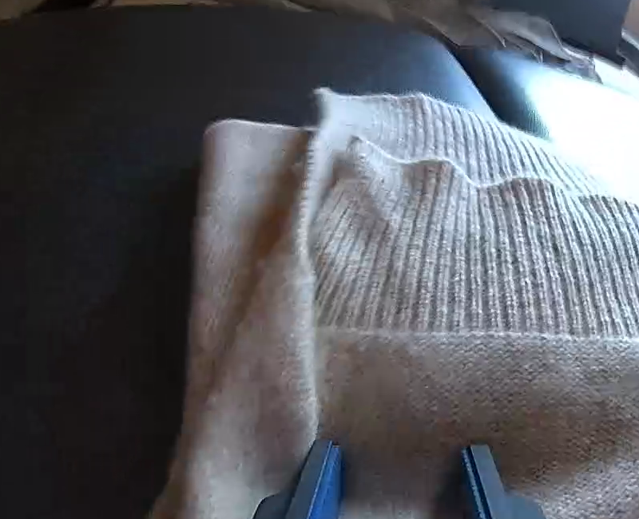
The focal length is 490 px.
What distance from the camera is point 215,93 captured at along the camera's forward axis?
32.8 centimetres

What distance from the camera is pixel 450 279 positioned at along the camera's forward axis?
0.157 meters

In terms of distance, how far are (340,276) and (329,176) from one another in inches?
2.48

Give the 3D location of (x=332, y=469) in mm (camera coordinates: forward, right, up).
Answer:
(103, 2, -47)

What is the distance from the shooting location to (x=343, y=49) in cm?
41.9

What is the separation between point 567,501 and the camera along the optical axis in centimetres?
11.0

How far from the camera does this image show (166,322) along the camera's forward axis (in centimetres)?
18.8

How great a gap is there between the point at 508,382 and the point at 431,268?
4.9 cm

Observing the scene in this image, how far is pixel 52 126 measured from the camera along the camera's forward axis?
0.282 metres

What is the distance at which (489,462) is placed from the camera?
0.101 metres

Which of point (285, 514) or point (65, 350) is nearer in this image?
point (285, 514)

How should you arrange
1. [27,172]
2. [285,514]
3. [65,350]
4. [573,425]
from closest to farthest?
[285,514]
[573,425]
[65,350]
[27,172]

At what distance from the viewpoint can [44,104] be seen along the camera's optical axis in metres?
0.301

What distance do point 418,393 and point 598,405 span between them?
0.186 ft

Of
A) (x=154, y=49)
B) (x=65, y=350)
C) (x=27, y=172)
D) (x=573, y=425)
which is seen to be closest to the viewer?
(x=573, y=425)

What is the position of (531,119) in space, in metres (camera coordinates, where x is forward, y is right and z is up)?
(0.390, 0.180, 0.128)

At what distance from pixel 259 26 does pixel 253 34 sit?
0.024 metres

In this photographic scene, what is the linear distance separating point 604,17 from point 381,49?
884mm

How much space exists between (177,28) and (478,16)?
63.4 cm

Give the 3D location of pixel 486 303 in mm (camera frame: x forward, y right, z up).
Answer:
(149, 53, -13)

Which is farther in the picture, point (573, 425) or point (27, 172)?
point (27, 172)

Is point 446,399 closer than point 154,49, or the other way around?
point 446,399

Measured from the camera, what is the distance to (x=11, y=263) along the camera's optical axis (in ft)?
0.654
